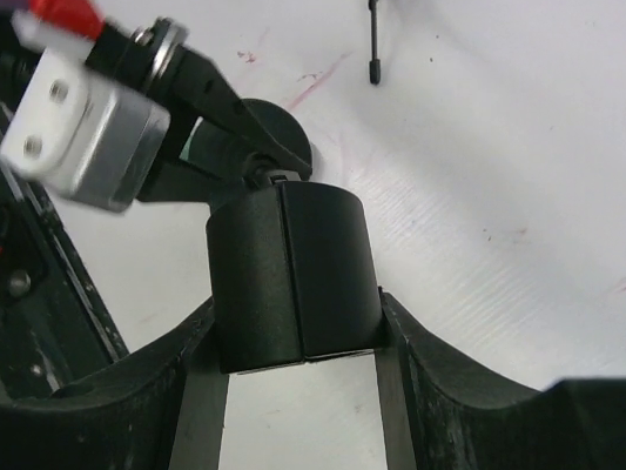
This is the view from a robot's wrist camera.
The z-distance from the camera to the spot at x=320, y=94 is 45.6cm.
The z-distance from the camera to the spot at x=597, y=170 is 36.0cm.
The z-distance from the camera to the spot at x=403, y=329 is 10.7cm.
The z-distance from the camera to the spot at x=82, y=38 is 20.2cm.
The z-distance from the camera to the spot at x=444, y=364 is 8.6cm.
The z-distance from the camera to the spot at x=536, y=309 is 35.4cm.
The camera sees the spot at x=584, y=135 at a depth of 36.9cm.
